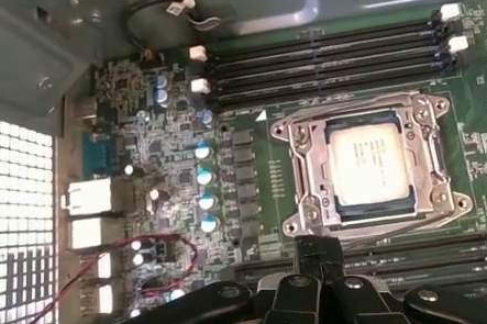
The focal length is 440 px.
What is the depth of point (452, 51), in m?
0.238
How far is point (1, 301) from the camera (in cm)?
17.8
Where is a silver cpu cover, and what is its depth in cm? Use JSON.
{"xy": [372, 176], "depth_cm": 23.5}
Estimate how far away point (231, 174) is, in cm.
25.0
